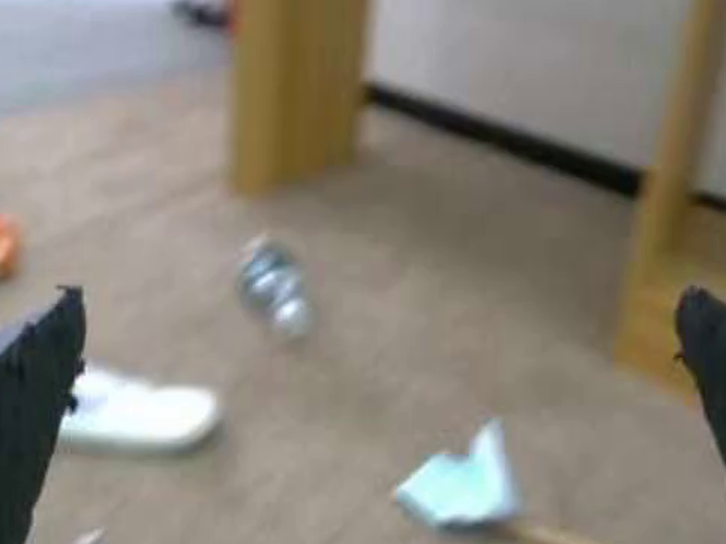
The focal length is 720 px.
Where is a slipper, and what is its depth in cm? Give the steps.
Location: (127, 414)
Edge pixels: (134, 451), (148, 382)
Size in the image = sqrt((148 - 134)^2 + (451 - 382)^2) = 70 px
True size: about 7.3 cm
Depth = focal length * true size / size in the image = 720 * 7.3 / 70 = 75.1 cm
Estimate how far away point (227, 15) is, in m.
2.314
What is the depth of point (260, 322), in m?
0.987
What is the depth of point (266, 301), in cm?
98.6
